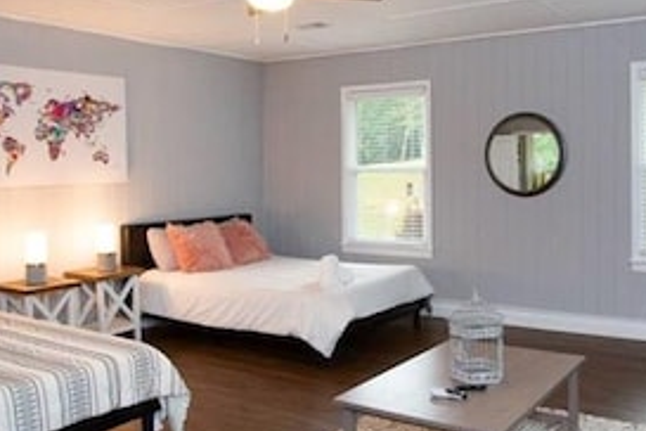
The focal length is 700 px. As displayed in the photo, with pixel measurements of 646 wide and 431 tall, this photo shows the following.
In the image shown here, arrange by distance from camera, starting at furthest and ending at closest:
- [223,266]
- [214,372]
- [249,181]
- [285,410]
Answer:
[249,181] → [223,266] → [214,372] → [285,410]

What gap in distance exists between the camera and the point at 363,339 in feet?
19.2

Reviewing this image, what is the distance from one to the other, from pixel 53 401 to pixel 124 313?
2.62m

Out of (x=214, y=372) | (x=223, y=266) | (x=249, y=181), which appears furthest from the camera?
(x=249, y=181)

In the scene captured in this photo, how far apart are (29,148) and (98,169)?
63cm

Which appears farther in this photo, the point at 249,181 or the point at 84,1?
the point at 249,181

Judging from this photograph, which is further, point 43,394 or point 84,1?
point 84,1

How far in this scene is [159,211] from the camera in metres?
6.49

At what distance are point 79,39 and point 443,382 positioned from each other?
13.7 ft

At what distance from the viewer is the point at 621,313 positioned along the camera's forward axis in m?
5.70

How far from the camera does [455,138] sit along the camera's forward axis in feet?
21.0

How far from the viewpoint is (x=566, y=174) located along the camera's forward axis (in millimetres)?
5861

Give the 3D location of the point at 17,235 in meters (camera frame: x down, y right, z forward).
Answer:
(0.14, -2.28, 5.43)

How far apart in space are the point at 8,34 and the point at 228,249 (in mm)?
2505

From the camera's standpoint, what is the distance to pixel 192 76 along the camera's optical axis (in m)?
6.73

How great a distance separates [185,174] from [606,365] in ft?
13.2

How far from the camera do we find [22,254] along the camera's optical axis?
546 centimetres

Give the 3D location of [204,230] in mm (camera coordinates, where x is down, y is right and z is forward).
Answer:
(121, -1040, 6330)

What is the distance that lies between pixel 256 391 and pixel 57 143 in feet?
8.37

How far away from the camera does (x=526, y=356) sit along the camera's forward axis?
3.70 m

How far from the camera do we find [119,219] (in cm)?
613

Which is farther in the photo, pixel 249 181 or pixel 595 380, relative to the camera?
pixel 249 181

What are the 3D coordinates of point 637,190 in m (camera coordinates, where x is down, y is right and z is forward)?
(-0.21, 2.54, 5.54)
